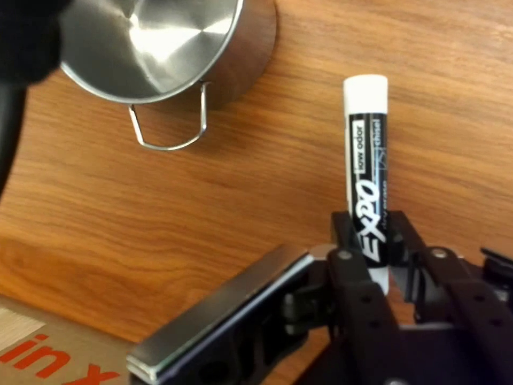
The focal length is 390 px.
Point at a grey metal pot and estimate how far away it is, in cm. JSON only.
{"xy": [149, 48], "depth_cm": 23.4}
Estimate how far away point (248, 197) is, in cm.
24.0
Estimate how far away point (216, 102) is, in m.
0.215
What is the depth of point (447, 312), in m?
0.102
